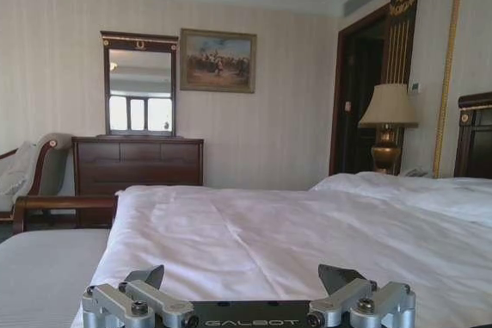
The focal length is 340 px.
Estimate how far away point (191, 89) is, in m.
3.53
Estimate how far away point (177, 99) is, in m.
3.52
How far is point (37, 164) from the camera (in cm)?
265.5
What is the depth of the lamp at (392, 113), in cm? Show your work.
Physical size ≈ 56.8 cm
Opposite edges: (373, 156), (405, 85)
Size in the image = √((405 - 373)² + (156 - 85)²) = 78 px
Distance from the camera = focal length × physical size / size in the image = 340 × 56.8 / 78 = 247.6 cm
